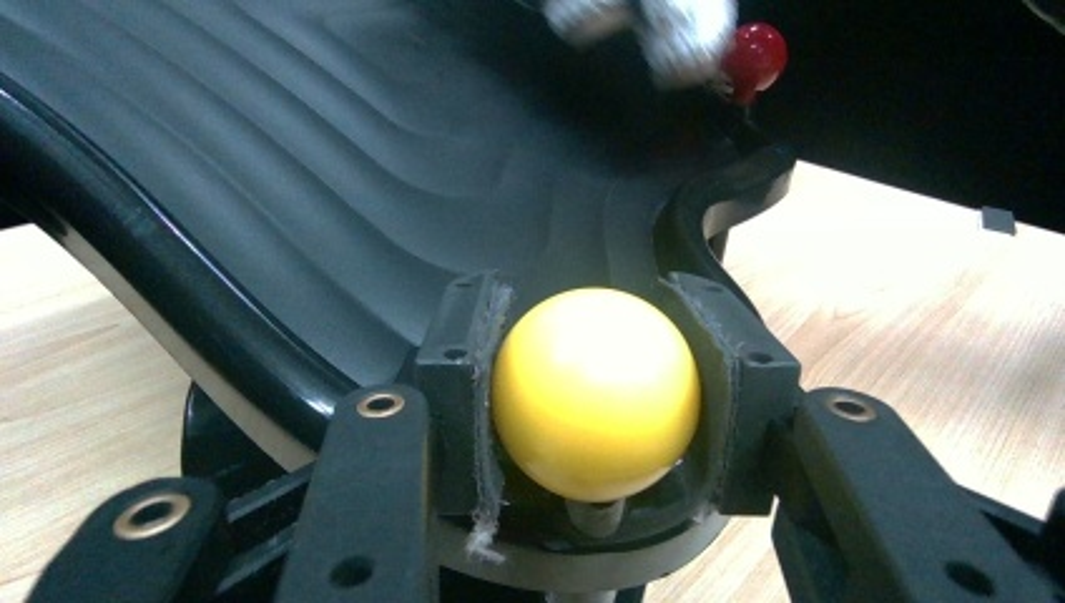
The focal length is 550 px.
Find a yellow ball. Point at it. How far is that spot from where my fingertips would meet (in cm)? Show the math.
Where the fingertips would meet: at (579, 338), depth ≈ 11.4 cm
Yellow ball: at (596, 378), depth ≈ 7.8 cm
Forward = object depth - fingertip depth = 7.8 - 11.4 = -3.6 cm
Right of the fingertips ≈ 0.0 cm
Down from the fingertips ≈ 0.3 cm
Total distance = sqrt(forward^2 + right^2 + down^2) = sqrt((-3.6)^2 + 0.0^2 + 0.3^2) = 3.6 cm
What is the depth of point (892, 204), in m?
0.468
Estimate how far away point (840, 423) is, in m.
0.067
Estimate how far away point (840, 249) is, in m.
0.400
